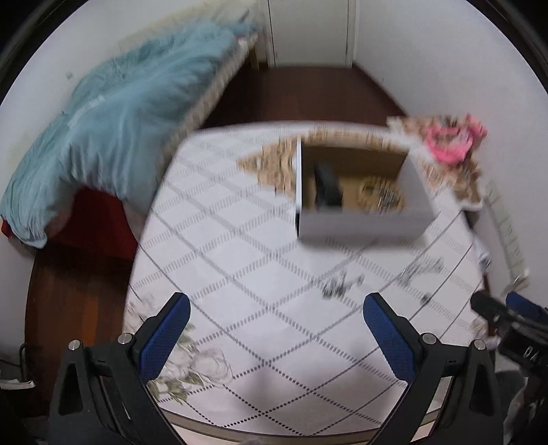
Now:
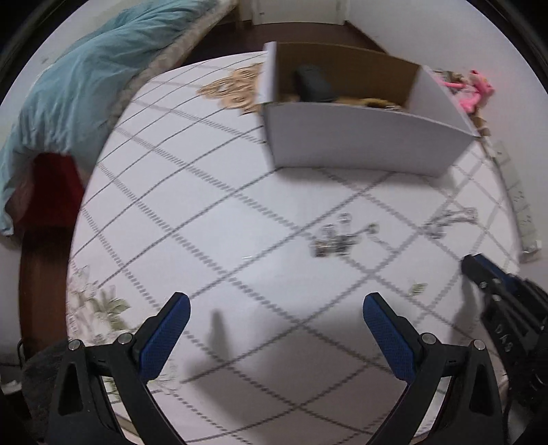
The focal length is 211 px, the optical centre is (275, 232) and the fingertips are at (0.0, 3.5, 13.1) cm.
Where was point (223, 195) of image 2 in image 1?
[263, 255]
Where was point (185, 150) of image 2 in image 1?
[232, 216]
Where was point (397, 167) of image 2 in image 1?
[383, 235]
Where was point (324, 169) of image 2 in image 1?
[331, 238]
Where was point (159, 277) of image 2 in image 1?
[219, 307]
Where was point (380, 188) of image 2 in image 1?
[370, 250]
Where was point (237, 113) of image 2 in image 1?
[270, 188]
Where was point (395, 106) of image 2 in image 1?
[385, 183]
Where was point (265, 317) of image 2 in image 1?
[292, 336]
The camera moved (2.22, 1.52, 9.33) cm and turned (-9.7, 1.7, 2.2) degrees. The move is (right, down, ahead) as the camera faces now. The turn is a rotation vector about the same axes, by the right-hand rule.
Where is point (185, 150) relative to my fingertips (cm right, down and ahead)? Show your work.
Same point in image 1: (232, 216)
Lens distortion: too large to triangulate
Depth ≈ 19.2 cm
Right of the camera ≈ -9.3 cm
Down from the camera ≈ -8.6 cm
Offset = (right, down, depth) − fingertips = (-9.3, -8.6, 19.2) − (0.0, 3.5, 13.1) = (-9.3, -12.1, 6.1) cm
Would closing now pinch that exact spot? no
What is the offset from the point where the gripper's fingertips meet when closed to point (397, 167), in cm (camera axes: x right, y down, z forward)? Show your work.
Same point in image 1: (383, 235)
Lens distortion: too large to triangulate
Depth ≈ 16.2 cm
Right of the camera ≈ 11.2 cm
Down from the camera ≈ -5.9 cm
Offset = (right, down, depth) − fingertips = (11.2, -5.9, 16.2) − (0.0, 3.5, 13.1) = (11.2, -9.4, 3.1) cm
Would closing now pinch that exact spot? no
